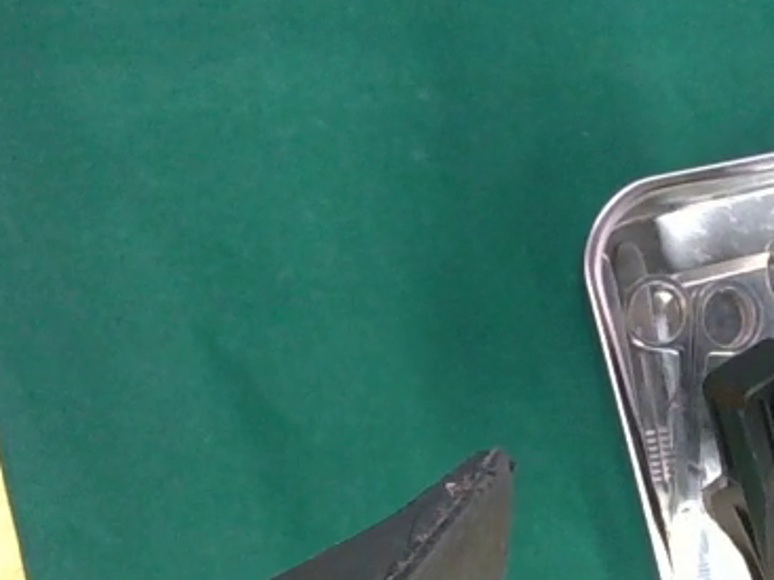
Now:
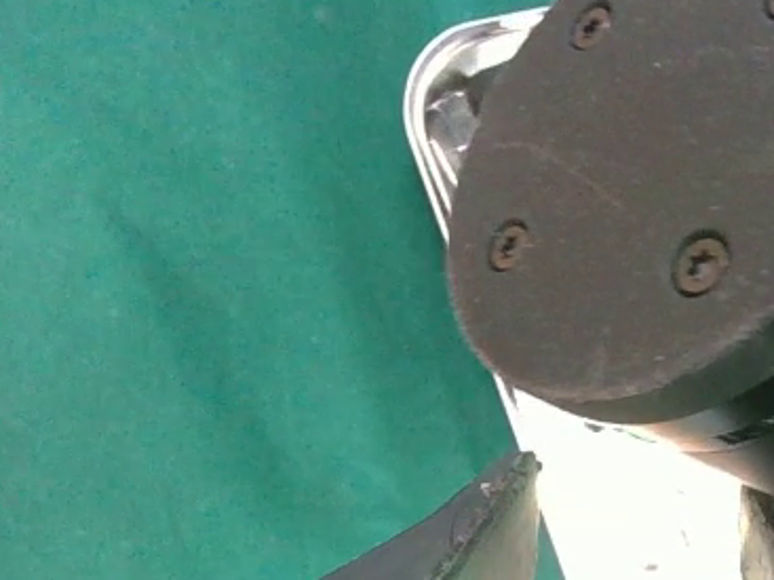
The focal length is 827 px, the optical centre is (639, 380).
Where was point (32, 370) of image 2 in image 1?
[129, 489]
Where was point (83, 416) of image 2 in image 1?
[171, 535]
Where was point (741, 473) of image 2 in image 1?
moved
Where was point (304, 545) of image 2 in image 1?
out of view
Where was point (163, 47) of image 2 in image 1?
[272, 188]
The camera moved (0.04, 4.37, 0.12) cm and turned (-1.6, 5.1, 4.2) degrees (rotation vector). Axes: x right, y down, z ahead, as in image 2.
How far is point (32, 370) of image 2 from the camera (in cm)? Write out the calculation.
Match in image 1: (129, 489)
Lens distortion: too large to triangulate
Depth by eye ≈ 24.6 cm
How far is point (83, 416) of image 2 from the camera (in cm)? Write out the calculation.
Match in image 1: (171, 535)
Lens distortion: too large to triangulate
Depth by eye ≈ 25.2 cm
